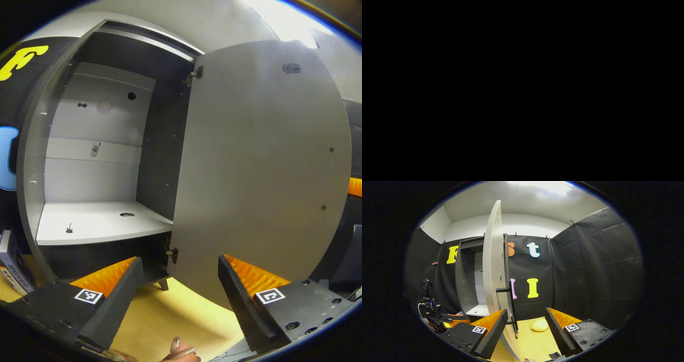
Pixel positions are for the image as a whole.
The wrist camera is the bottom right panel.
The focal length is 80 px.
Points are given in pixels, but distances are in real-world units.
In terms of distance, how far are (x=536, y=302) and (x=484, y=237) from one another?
95.6cm

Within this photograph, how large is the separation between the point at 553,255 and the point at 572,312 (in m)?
0.877

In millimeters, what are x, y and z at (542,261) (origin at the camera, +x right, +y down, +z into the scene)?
(259, -179, 1034)

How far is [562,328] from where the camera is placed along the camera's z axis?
66mm

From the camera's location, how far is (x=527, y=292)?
3.051 feet

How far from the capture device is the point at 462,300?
0.412m

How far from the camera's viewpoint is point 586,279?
0.574 m

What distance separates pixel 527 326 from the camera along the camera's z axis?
0.618 m

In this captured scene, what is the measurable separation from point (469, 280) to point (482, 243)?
14.06 inches

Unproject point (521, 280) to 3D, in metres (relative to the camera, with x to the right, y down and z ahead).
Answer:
(-0.019, 0.091, 0.945)

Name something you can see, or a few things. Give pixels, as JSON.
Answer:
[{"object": "cabinet door", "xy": [492, 263]}]

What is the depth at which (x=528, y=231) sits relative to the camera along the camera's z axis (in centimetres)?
115.8

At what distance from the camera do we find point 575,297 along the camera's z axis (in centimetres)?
66.3

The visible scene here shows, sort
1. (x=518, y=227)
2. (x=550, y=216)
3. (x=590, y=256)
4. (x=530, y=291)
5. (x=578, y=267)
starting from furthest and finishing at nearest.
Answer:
(x=550, y=216) → (x=518, y=227) → (x=530, y=291) → (x=578, y=267) → (x=590, y=256)

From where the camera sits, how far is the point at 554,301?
36.85 inches

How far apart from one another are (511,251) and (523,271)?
0.322 m

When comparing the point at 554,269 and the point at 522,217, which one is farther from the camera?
the point at 522,217
